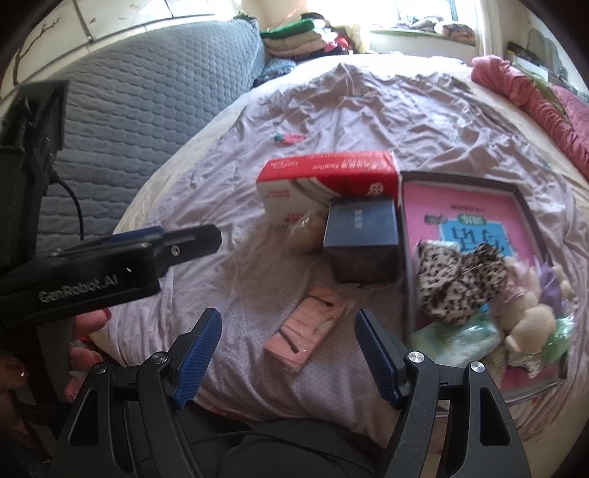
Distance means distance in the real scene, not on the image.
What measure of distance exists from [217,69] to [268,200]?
1027 mm

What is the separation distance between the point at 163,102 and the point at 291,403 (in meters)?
0.91

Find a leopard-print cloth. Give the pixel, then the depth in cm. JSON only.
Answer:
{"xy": [457, 279], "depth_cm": 15.0}

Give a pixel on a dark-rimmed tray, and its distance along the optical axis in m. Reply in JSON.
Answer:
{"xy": [457, 186], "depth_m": 0.264}

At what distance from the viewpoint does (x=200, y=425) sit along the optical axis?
0.710ft

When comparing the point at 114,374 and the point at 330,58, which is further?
the point at 330,58

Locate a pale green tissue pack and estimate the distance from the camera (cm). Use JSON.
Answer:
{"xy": [457, 338], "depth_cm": 13.7}

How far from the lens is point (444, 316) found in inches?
5.43

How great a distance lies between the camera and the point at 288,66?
1.12 metres

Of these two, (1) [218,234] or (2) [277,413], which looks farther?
(2) [277,413]

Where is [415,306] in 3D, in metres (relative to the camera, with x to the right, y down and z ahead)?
(0.117, 0.051, 0.186)

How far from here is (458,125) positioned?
0.37 m

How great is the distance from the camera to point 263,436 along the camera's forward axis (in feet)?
0.54

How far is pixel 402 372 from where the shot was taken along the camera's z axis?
0.07 m

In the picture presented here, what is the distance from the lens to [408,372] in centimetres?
6.8

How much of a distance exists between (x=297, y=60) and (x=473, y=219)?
1.74 m

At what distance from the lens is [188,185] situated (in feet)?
1.50

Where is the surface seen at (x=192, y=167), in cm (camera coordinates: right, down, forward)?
(-24.8, -21.5, 51.3)

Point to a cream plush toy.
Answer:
(530, 316)

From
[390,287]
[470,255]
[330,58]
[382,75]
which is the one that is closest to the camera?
[470,255]

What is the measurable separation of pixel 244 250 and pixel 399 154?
1.056 feet
